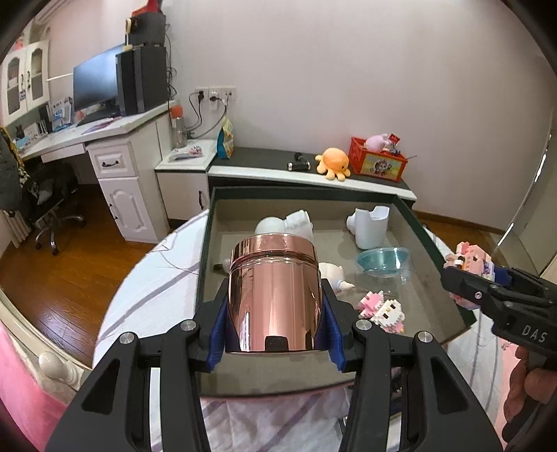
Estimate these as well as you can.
the rose-gold canister at x=275, y=292 depth (from camera)	0.084m
point x=382, y=107 range from camera	1.056m
farthest of point x=272, y=225 and point x=393, y=231	point x=393, y=231
distance from camera to point x=269, y=306	0.081m
